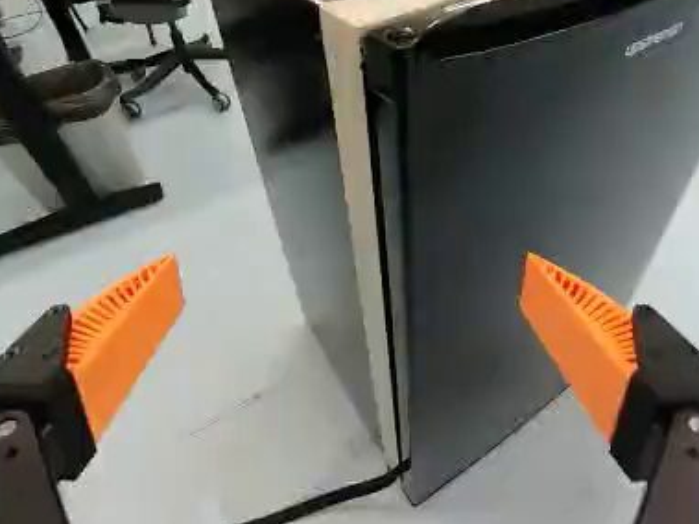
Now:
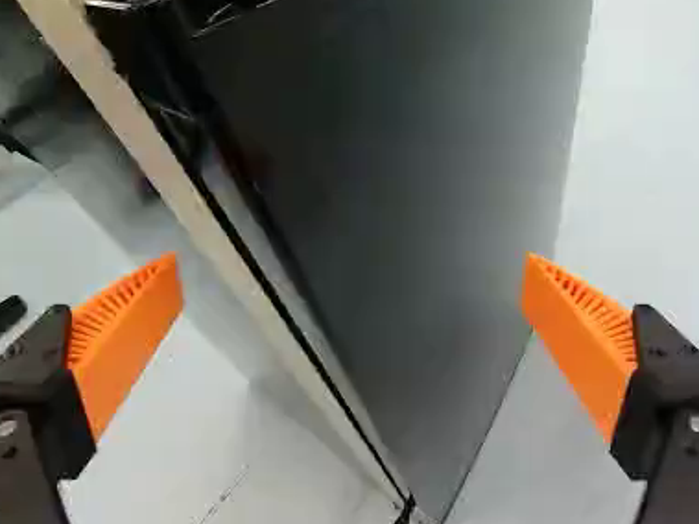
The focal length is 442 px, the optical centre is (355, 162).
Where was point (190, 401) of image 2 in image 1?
[257, 315]
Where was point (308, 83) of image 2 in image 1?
[459, 105]
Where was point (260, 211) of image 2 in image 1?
[404, 168]
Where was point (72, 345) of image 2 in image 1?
on the gripper
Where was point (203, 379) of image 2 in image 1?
[272, 303]
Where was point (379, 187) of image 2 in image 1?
[476, 185]
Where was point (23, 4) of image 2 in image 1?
[321, 18]
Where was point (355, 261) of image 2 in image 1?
[443, 227]
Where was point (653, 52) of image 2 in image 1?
out of view
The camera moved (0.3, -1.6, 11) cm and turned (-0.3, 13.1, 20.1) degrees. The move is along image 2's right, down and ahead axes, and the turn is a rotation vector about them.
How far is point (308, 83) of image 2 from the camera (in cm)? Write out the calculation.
Match in image 1: (459, 105)
Lens distortion: small
With the camera's turn undone = (459, 105) rotated by (0.3, -13.1, -20.1) degrees = (333, 90)
Shift in x = 333 − 308 = 25 px
Pixels from centre = 333 − 355 = -22 px
Depth = (focal length × move right − pixels from centre × move ahead) ÷ shift = (442 × 0.3 − (-22) × 11) ÷ 25 = (132.6 − (-242)) ÷ 25 = 374.6 ÷ 25 = 15.0 cm
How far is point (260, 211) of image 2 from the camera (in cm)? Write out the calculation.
Match in image 1: (404, 168)
Lens distortion: small
With the camera's turn undone = (404, 168) rotated by (0.3, -13.1, -20.1) degrees = (303, 166)
Shift in y = 166 − 211 = -45 px
Pixels from centre = 166 − 162 = 4 px
Depth = (focal length × move down − pixels from centre × move ahead) ÷ shift = (442 × (-1.6) − 4 × 11) ÷ (-45) = (-707.2 − 44) ÷ (-45) = -751.2 ÷ (-45) = 16.7 cm
